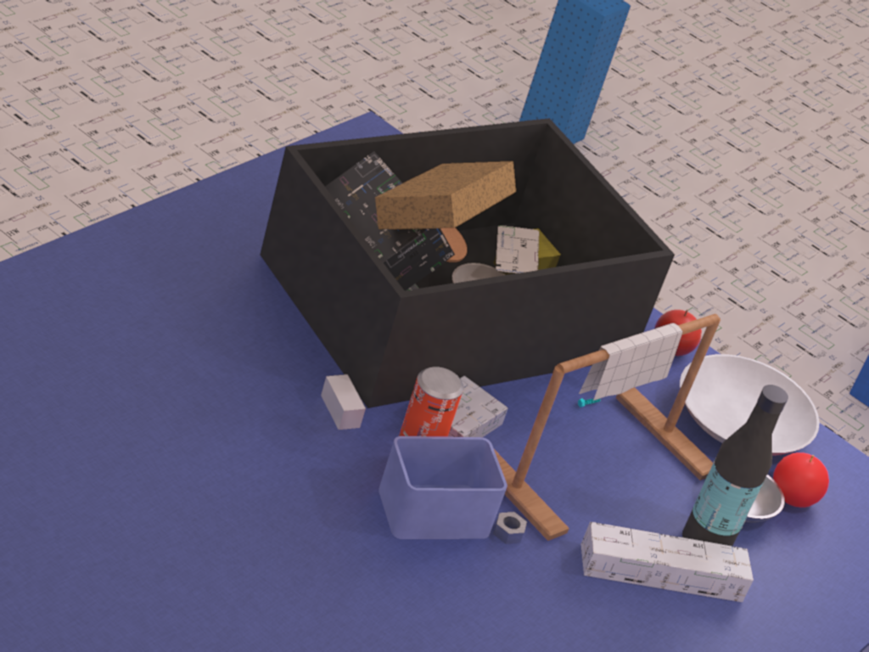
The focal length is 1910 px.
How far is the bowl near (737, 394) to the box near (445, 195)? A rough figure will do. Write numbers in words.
fifty-one centimetres
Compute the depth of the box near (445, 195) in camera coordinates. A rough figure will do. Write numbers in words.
two hundred twenty-one centimetres
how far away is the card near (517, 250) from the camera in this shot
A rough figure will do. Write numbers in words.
two hundred fifty centimetres
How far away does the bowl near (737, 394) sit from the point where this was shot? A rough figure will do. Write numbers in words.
two hundred forty-six centimetres
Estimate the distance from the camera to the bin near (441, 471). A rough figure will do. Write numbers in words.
two hundred eighteen centimetres
